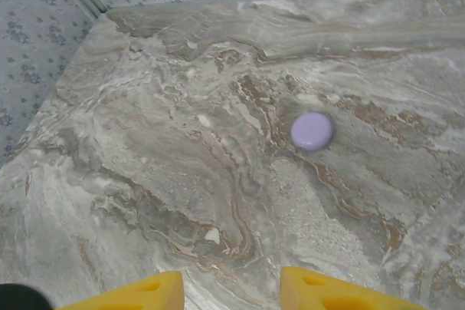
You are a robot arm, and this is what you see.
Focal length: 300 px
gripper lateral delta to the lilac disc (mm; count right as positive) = 99
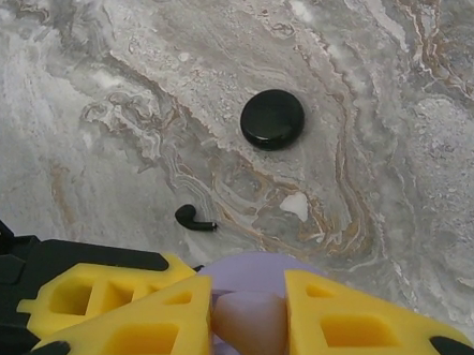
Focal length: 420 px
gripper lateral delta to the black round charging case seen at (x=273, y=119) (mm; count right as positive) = 20
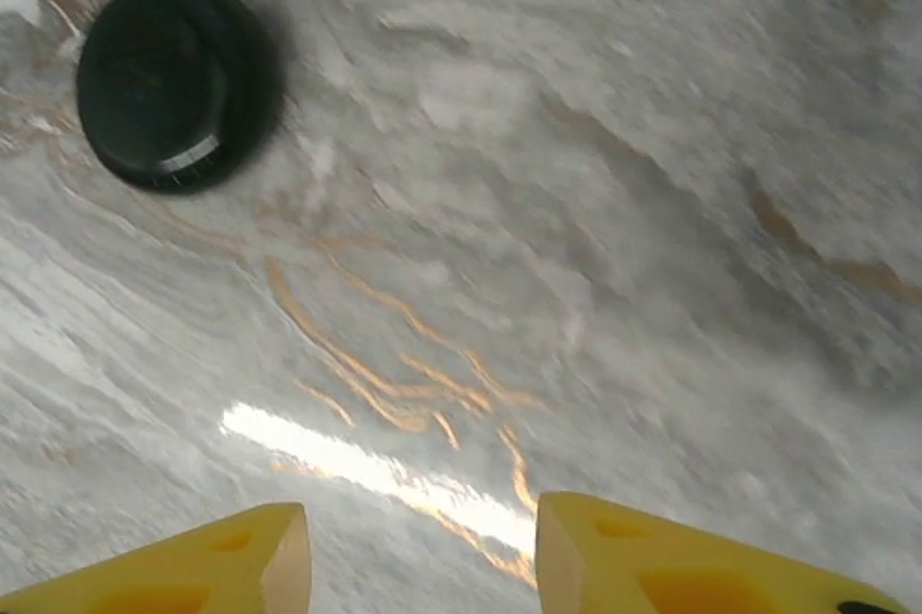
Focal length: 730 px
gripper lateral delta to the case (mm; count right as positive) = -53
